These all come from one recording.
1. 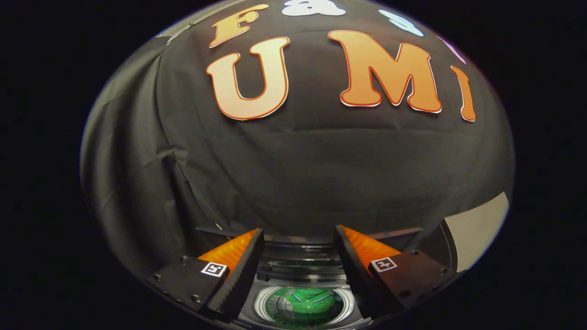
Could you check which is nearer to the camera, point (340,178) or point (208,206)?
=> point (340,178)
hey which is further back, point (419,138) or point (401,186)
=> point (401,186)
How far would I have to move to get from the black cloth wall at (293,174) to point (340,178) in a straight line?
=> around 0.161m
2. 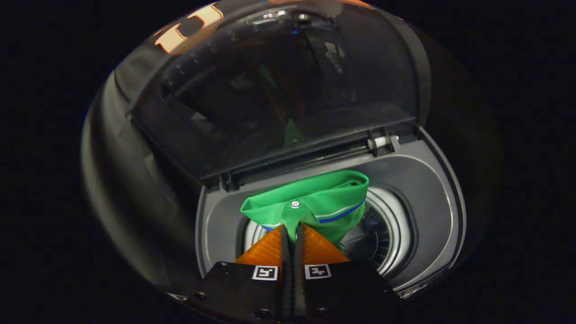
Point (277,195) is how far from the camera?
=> around 0.164m
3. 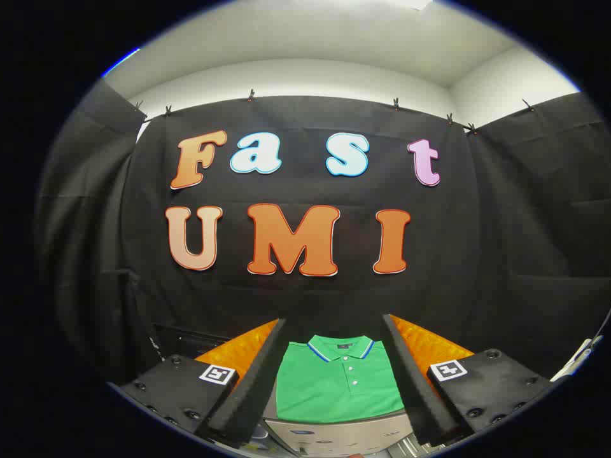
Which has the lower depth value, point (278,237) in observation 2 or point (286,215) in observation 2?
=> point (278,237) in observation 2
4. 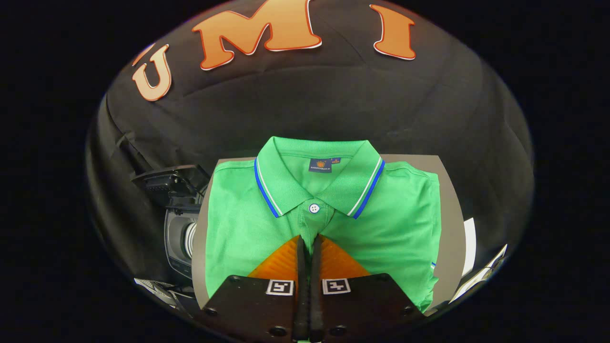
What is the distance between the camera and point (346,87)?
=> around 0.376m
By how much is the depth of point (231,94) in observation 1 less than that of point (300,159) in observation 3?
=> 0.332m
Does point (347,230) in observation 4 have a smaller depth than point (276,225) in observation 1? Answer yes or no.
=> yes
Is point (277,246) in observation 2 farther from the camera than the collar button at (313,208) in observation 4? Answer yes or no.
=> no
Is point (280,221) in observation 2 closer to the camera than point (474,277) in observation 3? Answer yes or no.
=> yes
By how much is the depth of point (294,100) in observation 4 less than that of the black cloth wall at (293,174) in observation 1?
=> 0.093m
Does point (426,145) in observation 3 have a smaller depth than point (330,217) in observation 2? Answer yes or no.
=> no
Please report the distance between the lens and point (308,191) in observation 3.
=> around 0.724m
